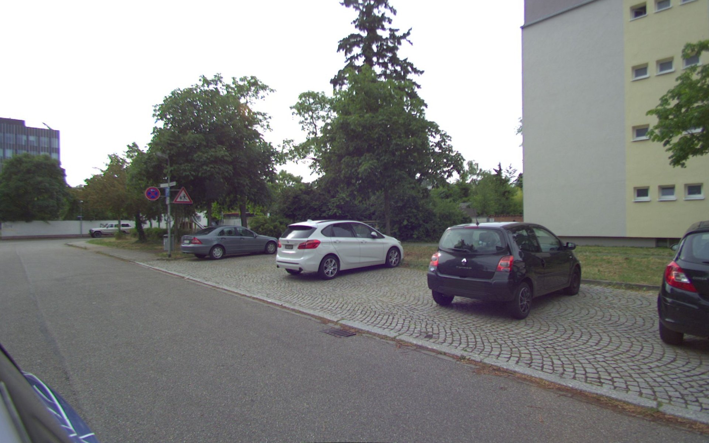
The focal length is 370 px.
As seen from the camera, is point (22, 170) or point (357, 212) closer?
point (357, 212)

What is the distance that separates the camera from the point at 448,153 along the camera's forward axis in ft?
47.1

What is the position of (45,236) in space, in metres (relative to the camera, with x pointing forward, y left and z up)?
(45.95, 37.82, -1.97)

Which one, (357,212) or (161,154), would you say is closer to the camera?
(161,154)

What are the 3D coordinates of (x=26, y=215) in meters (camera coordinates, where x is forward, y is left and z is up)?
(44.79, 39.27, 0.52)

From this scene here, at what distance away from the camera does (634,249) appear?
15.6 metres

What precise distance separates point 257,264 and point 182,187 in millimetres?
8244

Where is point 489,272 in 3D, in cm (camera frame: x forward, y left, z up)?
(565, -215, -78)

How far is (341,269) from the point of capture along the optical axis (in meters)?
10.1

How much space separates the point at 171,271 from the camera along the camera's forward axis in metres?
12.7

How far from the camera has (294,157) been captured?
2677 cm

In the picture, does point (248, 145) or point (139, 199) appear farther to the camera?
point (139, 199)

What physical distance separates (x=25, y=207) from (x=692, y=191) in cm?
6171

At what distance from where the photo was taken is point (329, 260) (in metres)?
9.78

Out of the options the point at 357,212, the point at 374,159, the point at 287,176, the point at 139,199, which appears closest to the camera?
the point at 374,159

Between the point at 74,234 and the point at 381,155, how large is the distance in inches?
1994

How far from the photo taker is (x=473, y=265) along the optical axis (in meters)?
5.91

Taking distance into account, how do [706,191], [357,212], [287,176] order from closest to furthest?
[706,191] < [357,212] < [287,176]

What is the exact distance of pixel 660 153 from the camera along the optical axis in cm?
1643

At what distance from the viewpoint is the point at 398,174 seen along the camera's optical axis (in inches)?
524

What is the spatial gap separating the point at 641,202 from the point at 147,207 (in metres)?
27.1

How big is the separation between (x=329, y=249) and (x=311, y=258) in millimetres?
592

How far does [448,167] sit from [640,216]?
33.3ft
